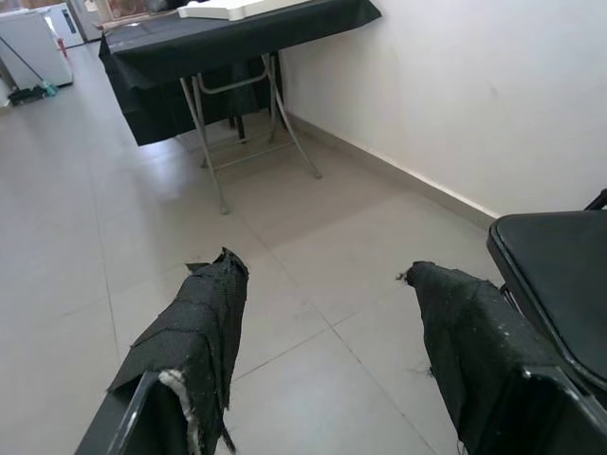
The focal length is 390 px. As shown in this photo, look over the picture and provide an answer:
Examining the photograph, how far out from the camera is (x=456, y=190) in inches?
54.24

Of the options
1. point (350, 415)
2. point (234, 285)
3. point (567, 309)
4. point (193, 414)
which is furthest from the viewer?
point (350, 415)

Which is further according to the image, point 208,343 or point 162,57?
point 162,57

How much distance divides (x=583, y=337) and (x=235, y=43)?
1157 mm

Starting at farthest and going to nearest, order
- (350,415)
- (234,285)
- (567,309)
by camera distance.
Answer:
(350,415) > (567,309) > (234,285)

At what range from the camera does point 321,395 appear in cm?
96.3

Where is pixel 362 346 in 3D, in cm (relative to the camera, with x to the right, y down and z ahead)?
(14.9, 31.9, 105.3)

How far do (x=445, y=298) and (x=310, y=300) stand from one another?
113.9 cm

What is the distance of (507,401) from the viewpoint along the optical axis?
6.4 centimetres

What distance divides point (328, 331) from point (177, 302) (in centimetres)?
107.0

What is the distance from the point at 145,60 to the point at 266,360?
91.9cm

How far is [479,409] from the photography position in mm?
71

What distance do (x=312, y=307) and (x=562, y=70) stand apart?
89.3 centimetres

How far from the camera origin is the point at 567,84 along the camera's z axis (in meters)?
0.928

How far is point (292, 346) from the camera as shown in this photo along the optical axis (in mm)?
1084

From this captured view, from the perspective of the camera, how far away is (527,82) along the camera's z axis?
100.1 centimetres

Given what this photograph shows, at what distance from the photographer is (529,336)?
0.219 ft

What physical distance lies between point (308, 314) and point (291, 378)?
210 mm

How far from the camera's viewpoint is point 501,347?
66 millimetres

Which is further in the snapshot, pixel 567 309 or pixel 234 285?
pixel 567 309

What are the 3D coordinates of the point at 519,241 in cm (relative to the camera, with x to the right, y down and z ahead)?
(38.9, 2.4, 71.6)

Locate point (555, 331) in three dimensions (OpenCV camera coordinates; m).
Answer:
(0.356, 0.148, 0.559)
